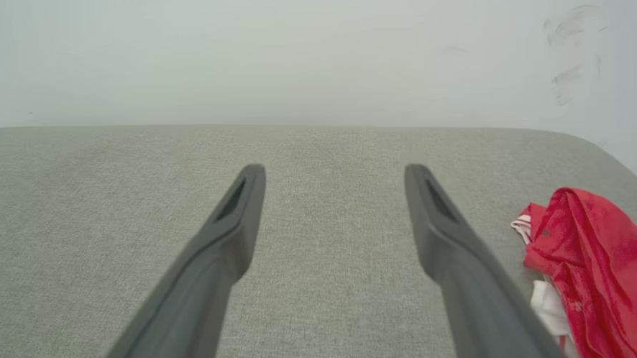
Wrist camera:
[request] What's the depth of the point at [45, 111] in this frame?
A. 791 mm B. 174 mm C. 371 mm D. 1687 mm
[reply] A
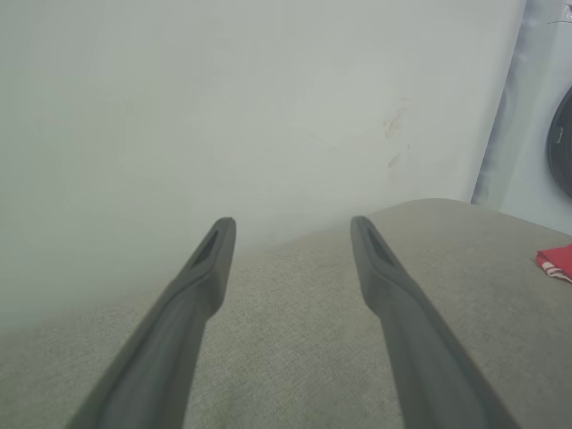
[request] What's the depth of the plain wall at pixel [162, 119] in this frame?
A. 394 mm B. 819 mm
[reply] A
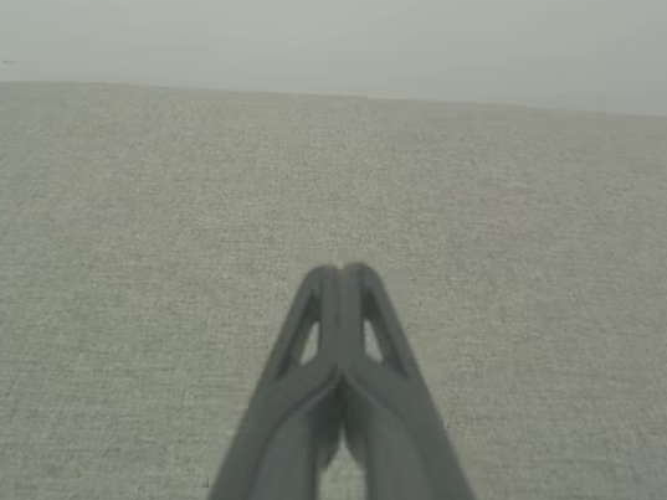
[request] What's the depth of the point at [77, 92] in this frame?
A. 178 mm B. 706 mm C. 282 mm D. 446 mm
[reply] D
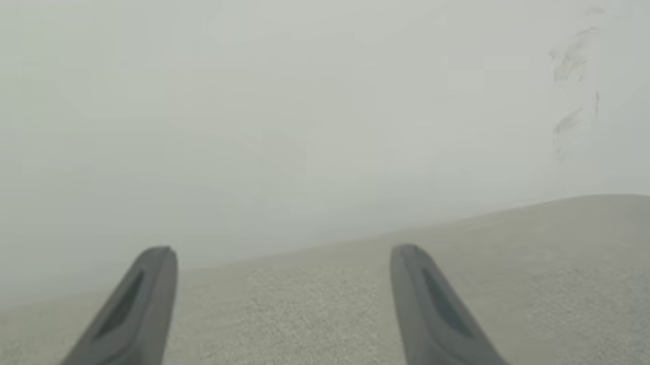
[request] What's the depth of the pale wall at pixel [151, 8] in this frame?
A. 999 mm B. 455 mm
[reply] B
